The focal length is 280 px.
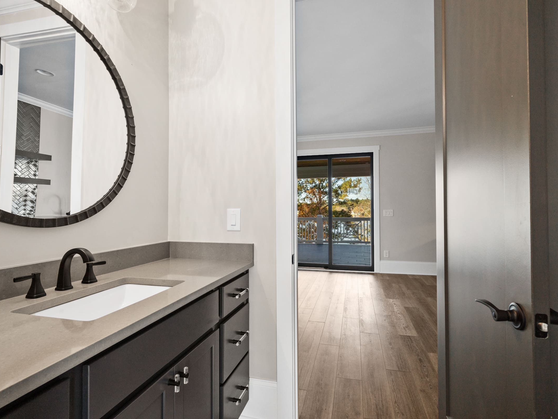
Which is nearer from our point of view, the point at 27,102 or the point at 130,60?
the point at 27,102

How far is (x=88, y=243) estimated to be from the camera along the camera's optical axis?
1227 mm

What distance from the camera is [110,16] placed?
4.39 feet

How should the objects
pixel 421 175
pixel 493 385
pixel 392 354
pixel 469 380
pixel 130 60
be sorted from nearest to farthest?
pixel 493 385 < pixel 469 380 < pixel 130 60 < pixel 392 354 < pixel 421 175

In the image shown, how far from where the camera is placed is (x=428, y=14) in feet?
7.03

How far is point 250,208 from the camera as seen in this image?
1.59 meters

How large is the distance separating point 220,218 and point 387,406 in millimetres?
1489

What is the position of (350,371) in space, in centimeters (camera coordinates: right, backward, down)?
(52, -206, 118)

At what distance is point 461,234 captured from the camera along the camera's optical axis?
3.55 ft

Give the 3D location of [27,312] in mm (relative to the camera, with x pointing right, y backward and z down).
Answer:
(-744, -848, 305)

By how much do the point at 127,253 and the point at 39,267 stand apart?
1.30 ft

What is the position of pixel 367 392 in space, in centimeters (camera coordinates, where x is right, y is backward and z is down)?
(57, -182, 118)

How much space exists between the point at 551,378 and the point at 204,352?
41.2 inches

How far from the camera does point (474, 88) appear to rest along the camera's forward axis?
3.22 feet

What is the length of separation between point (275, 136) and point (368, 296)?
3.13 m

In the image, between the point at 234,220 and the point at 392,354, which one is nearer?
the point at 234,220

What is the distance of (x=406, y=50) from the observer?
2629mm

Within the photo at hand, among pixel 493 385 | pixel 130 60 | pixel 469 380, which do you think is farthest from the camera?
pixel 130 60

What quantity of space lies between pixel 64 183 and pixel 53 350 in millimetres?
762

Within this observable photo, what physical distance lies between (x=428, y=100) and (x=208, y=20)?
328cm

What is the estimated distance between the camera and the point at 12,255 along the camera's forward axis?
3.15 feet

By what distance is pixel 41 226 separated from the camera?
1030 millimetres

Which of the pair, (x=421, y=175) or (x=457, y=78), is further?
(x=421, y=175)
